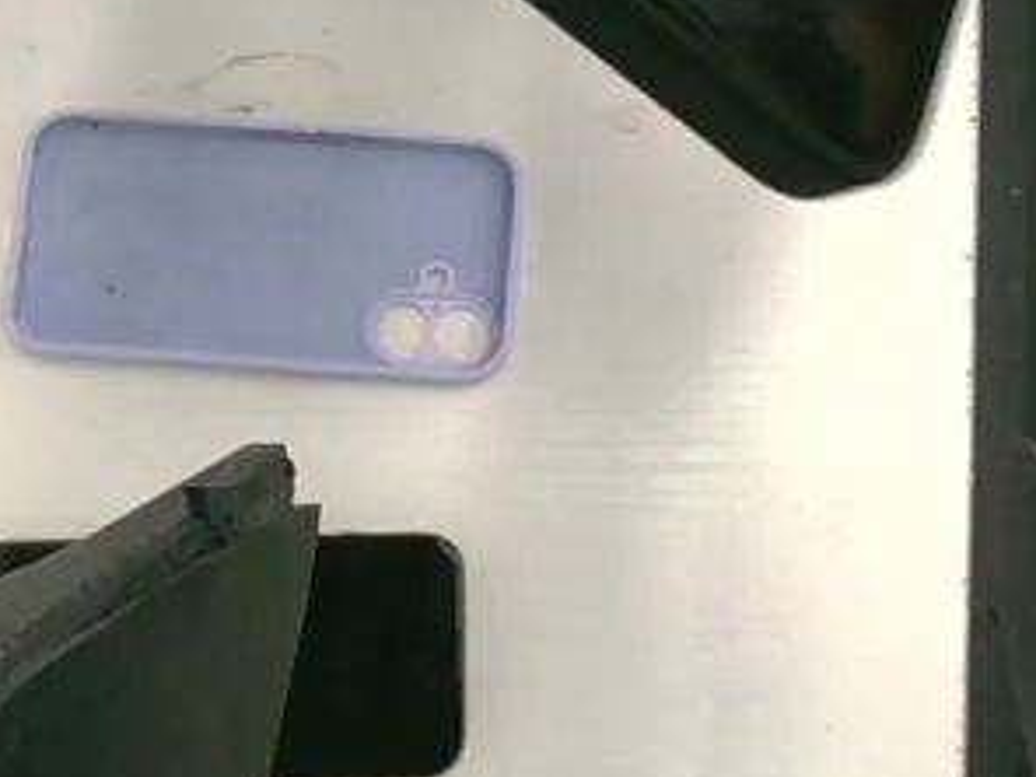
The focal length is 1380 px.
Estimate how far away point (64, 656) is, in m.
0.090
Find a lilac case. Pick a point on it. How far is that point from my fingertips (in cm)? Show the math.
Where the fingertips would meet: pixel (661, 477), depth ≈ 14.9 cm
Lilac case: pixel (218, 243), depth ≈ 41.9 cm
Forward = object depth − fingertip depth = 41.9 − 14.9 = 27.0 cm
Right of the fingertips ≈ -13.5 cm
Down from the fingertips ≈ -3.9 cm
Straight-line distance = √(forward² + right² + down²) = √(27.0² + (-13.5)² + (-3.9)²) = 30.4 cm
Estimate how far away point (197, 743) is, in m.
0.115
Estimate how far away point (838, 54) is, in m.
0.148
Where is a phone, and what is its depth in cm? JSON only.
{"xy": [372, 708], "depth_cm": 39.4}
